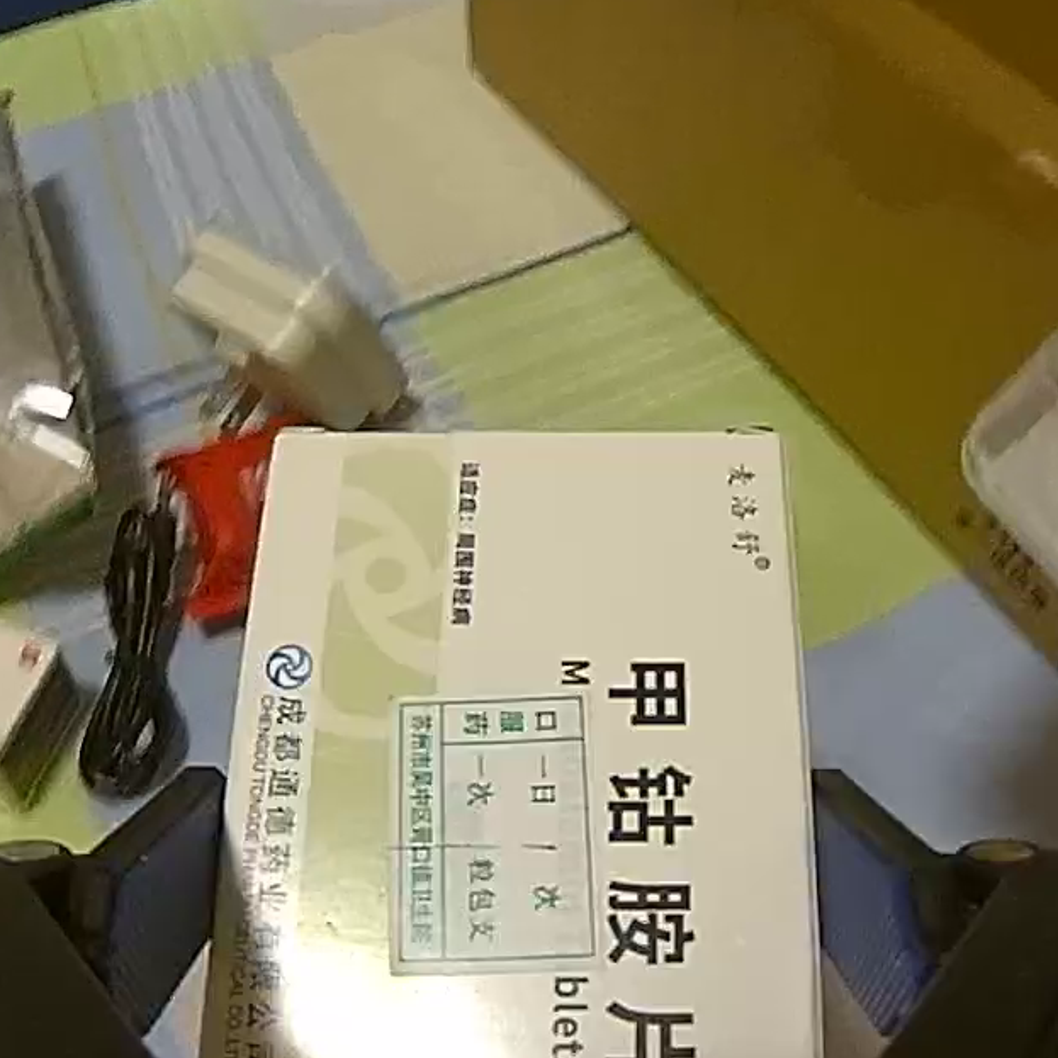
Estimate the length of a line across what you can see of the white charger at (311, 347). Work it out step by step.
Actual size: about 7.4 cm
Edge pixels: (172, 293), (407, 385)
Apparent size = sqrt((407 - 172)^2 + (385 - 293)^2) = 252 px
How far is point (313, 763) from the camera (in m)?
0.14
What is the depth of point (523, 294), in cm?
41.9
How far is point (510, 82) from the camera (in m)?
0.47
